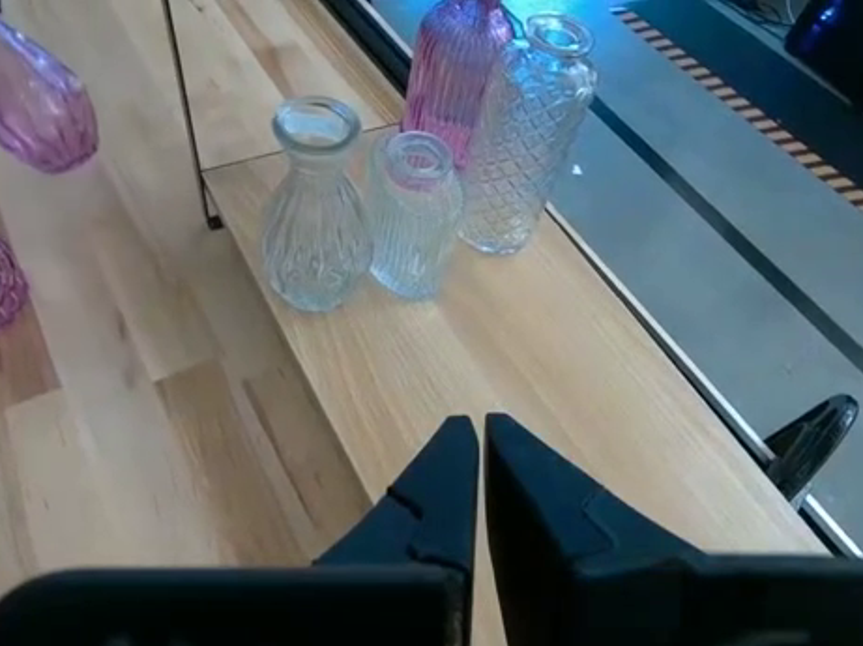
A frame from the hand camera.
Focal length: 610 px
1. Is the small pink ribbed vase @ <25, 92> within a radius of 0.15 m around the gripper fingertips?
no
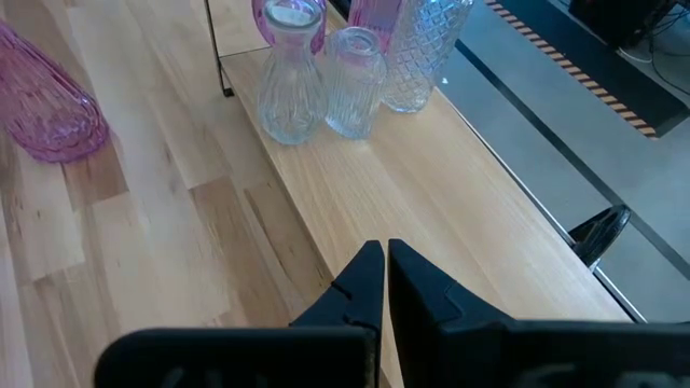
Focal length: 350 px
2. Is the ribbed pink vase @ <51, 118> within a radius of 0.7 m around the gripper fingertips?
yes
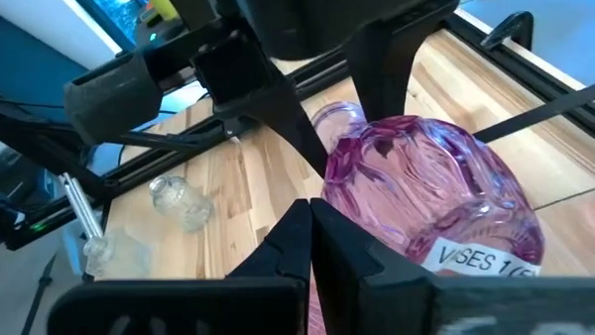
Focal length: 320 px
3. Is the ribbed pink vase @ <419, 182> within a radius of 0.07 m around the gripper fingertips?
yes
